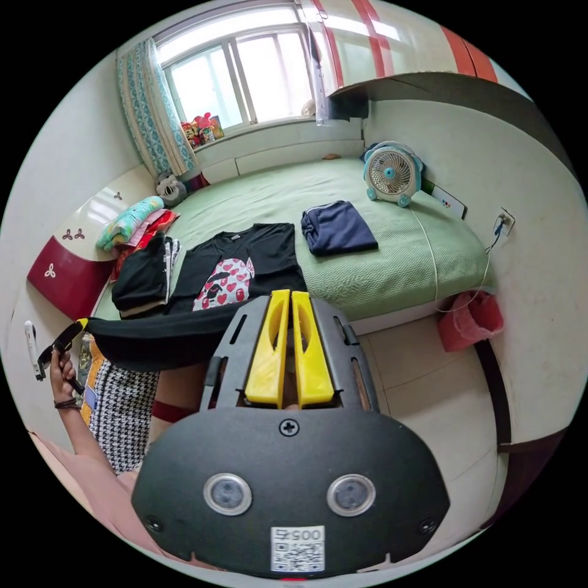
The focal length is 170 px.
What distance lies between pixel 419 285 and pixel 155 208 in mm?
1739

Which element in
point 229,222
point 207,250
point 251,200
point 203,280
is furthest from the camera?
point 251,200

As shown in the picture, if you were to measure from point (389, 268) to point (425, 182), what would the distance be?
103.0 centimetres

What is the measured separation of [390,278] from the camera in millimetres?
514

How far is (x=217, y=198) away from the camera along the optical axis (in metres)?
1.217

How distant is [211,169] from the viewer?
1.453 m

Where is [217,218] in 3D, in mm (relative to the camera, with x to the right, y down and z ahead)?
(-495, -495, 944)

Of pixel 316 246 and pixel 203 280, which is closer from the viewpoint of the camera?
pixel 316 246

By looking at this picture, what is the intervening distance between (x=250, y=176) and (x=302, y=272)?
1521 mm

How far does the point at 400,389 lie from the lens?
73.2 cm

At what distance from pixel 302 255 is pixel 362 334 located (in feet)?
2.040

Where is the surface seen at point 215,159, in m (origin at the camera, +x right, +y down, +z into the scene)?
(-0.870, -1.497, 1.378)

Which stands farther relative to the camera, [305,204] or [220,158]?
[220,158]

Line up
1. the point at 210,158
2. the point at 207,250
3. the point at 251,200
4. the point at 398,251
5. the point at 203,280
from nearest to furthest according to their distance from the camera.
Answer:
the point at 398,251 → the point at 203,280 → the point at 207,250 → the point at 251,200 → the point at 210,158

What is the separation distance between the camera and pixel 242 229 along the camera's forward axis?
0.799 meters

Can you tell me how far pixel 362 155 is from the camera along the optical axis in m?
1.397

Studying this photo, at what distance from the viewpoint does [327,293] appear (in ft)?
1.722

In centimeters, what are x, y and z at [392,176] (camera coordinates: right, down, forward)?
(47.3, -59.6, 64.1)

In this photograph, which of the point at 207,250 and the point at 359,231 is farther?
the point at 207,250

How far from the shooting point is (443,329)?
2.575ft

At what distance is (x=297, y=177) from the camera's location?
3.850ft

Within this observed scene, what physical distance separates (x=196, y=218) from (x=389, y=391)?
1.641 metres

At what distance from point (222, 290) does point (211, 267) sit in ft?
0.517
